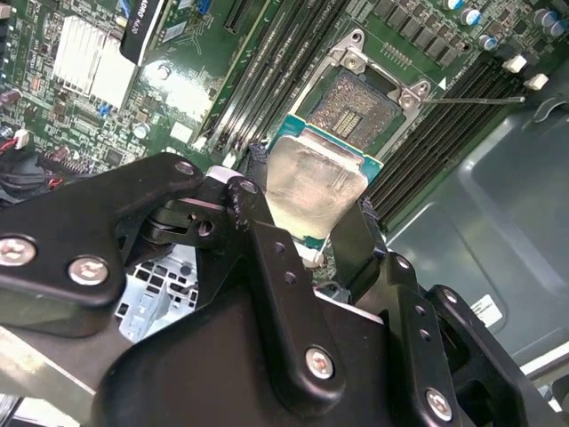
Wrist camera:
[request] Tell me how far into the scene the point at (436, 46) sits, measured from the camera. In inches, please.
[reply] 8.4 inches
[request] Between the point at (484, 236) and the point at (404, 229), which is at greater depth?
[reply] the point at (404, 229)
[request] depth of the point at (224, 242)
In inches, please.
[reply] 4.3 inches
[request] At what distance from the camera does the point at (31, 140) appear in inches?
[reply] 10.1 inches
[request] Determine the distance from the point at (484, 236) to the point at (436, 46). In inches, please.
[reply] 4.7 inches
[request] Would you say the point at (465, 253) lies more than 20 inches from where the camera is? True or false?
[reply] false
